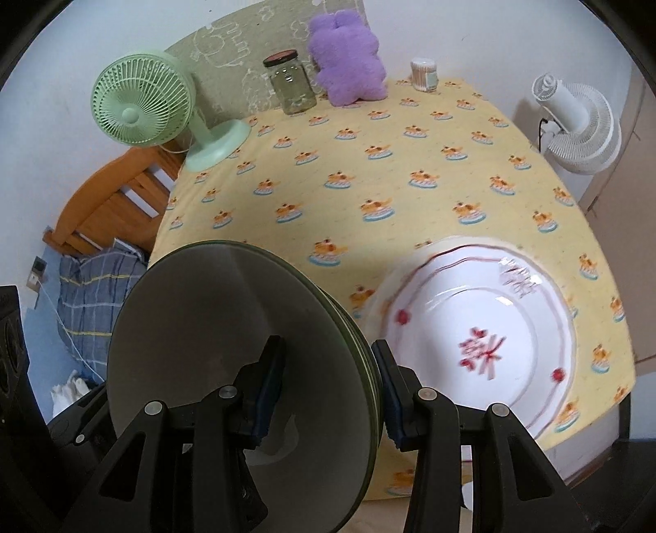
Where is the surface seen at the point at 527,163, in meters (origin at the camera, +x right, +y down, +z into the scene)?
(0.314, -0.183, 0.267)

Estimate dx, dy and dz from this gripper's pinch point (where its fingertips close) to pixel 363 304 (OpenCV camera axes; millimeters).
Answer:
(36, -13, 122)

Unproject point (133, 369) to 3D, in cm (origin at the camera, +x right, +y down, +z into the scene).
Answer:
(-10.0, 4.6, 9.8)

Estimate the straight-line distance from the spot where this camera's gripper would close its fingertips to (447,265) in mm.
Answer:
130

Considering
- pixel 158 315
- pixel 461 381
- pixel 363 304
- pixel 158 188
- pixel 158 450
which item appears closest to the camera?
pixel 158 450

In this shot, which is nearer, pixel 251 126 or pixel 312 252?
pixel 312 252

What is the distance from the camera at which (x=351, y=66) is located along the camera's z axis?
0.343 meters

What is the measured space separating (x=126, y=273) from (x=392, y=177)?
94.0 cm

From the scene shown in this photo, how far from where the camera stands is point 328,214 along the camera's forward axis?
31.1 centimetres

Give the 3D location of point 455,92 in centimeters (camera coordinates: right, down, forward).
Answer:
(27.8, -40.7, 37.8)

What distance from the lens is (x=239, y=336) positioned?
119mm

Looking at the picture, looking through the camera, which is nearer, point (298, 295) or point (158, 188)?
point (298, 295)

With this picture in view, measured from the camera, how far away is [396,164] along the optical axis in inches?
12.60

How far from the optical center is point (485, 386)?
0.549 ft

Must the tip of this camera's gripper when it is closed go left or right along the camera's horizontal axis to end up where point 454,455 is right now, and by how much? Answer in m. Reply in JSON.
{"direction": "right", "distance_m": 0.032}

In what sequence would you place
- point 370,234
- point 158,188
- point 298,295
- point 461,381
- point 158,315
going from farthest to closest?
point 158,188, point 370,234, point 461,381, point 158,315, point 298,295

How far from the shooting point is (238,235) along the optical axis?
1.108 feet

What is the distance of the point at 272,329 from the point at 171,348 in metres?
0.059

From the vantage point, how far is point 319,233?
0.989 ft

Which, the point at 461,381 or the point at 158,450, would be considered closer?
the point at 158,450

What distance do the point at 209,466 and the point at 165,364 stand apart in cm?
8.7

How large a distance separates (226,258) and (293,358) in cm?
5.1

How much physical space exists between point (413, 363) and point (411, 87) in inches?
21.75

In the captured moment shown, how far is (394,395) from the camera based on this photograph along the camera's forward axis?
76 millimetres

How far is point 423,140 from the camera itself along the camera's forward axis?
0.329m

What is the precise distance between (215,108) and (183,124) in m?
0.199

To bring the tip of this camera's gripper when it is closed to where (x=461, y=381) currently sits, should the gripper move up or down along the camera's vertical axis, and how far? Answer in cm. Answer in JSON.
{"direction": "down", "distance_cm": 4.7}
